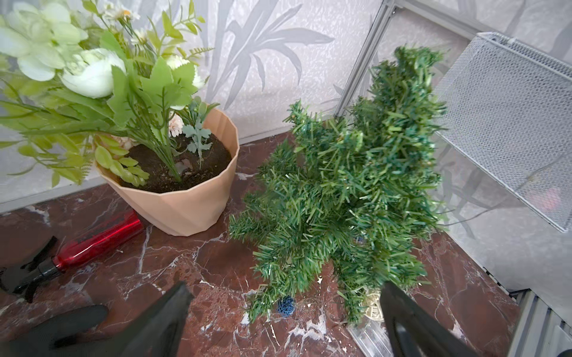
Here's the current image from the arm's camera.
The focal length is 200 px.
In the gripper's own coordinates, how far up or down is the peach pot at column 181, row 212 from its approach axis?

down: 9.2 centimeters

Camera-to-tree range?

approximately 18.0 centimeters

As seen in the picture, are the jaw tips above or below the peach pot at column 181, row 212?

below

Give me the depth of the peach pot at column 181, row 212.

approximately 30.1 centimeters

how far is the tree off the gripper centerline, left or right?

right: 7.7 centimeters

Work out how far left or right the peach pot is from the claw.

left: 15.4 centimeters

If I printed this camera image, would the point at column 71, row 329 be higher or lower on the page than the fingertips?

lower

